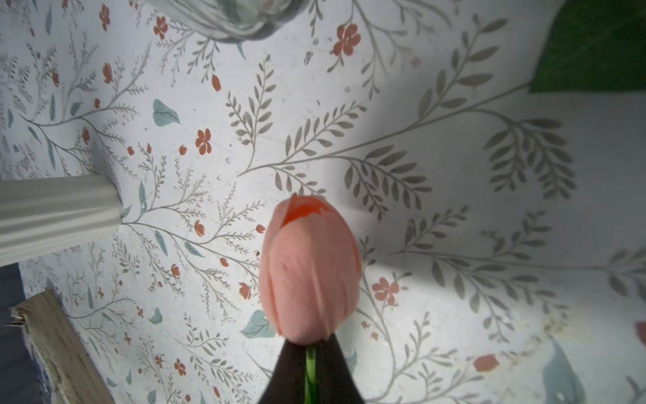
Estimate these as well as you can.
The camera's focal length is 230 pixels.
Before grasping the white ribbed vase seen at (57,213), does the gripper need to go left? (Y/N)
Y.

